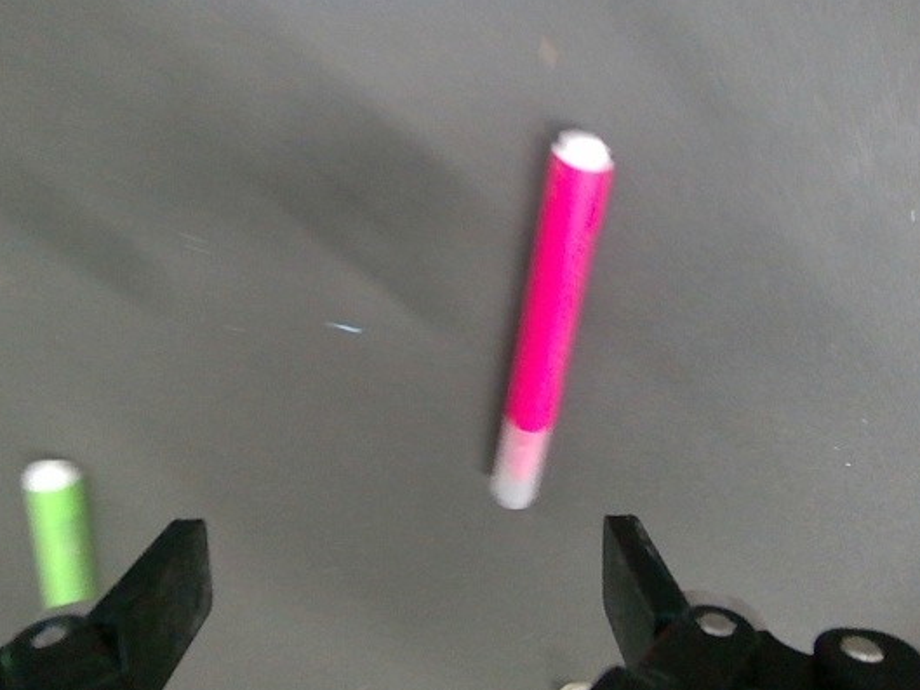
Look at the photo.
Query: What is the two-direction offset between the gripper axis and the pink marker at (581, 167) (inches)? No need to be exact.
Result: Correction is 2 inches right and 4 inches up.
